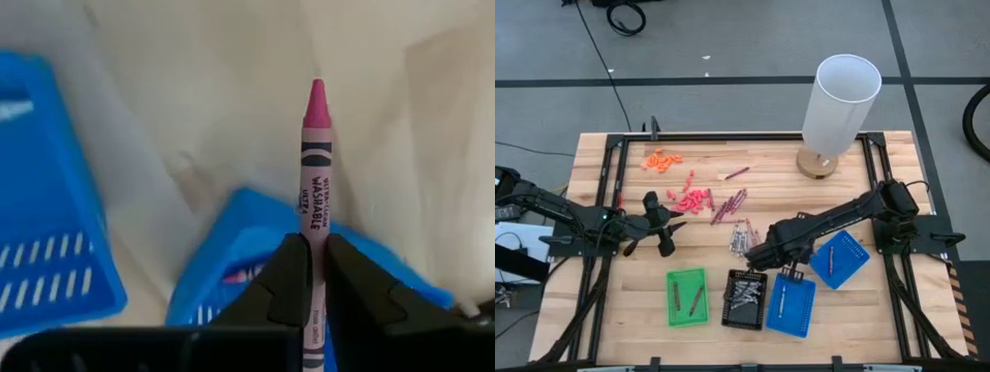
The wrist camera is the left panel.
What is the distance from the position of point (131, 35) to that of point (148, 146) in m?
0.052

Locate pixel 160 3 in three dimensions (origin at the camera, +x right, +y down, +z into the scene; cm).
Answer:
(-3.6, -7.6, 15.8)

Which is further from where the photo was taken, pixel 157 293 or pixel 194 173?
pixel 157 293

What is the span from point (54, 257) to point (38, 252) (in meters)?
0.011

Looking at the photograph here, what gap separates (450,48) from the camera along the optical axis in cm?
18.8

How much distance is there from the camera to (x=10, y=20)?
0.154 metres

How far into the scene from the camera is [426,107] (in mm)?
204

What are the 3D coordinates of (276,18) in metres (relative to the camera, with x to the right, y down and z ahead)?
(0.013, -0.076, 0.167)

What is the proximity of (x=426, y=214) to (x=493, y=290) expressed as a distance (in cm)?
13.6

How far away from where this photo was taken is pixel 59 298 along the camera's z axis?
0.171 meters

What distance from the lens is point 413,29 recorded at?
0.180 meters

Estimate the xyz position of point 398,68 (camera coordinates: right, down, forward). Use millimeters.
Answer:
(80, -63, 189)

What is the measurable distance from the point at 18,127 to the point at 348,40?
157mm

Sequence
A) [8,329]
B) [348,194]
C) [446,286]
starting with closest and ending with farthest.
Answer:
1. [8,329]
2. [348,194]
3. [446,286]

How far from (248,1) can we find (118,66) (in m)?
0.064

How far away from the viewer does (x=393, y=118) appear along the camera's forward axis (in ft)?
0.670

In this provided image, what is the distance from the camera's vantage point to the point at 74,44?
0.529ft

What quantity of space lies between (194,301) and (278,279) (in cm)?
12.5

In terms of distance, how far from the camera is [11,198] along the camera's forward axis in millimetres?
190

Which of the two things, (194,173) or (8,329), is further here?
(194,173)

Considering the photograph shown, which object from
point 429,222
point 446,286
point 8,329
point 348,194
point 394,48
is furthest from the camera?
point 446,286

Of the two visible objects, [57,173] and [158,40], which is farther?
[57,173]

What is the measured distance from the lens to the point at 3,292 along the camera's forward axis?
0.575 ft
